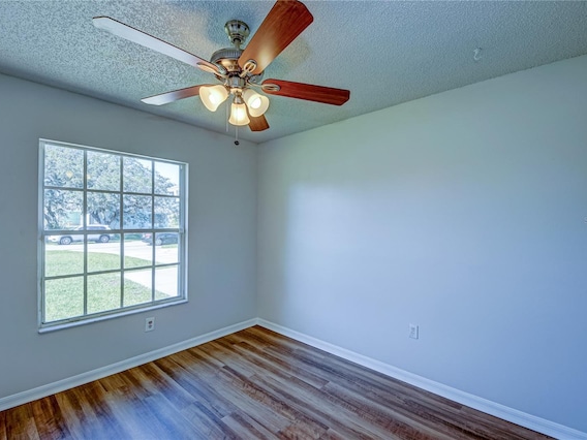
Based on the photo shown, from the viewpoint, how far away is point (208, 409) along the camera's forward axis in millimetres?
2105

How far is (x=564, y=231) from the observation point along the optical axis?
1.88 m

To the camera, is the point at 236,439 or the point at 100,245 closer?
the point at 236,439

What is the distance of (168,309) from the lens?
2.96 metres

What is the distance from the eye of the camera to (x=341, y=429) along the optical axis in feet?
6.36

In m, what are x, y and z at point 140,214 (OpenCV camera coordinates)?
(-1.54, -0.06, 2.84)

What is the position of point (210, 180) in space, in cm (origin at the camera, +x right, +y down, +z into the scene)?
(-98, -47, 335)

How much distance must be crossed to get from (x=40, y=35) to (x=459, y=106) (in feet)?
9.44

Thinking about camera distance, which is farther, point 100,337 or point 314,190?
point 314,190

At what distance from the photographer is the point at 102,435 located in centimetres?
183

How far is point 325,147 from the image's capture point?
3162 mm

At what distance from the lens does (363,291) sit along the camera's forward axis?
9.24ft

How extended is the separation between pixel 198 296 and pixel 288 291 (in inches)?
41.6

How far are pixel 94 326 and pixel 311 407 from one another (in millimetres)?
1963

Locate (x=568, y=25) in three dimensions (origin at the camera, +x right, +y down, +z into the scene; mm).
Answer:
(1497, -1059, 1557)

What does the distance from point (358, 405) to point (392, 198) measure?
1736mm

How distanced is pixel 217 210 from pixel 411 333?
8.00 ft

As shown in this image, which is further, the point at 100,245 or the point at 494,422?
the point at 100,245

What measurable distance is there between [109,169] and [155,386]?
1960mm

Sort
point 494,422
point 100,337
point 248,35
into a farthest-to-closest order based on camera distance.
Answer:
point 100,337
point 494,422
point 248,35

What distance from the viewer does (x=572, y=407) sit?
6.02 feet

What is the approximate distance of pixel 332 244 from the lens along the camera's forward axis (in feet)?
10.1

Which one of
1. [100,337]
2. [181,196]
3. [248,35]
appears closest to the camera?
[248,35]
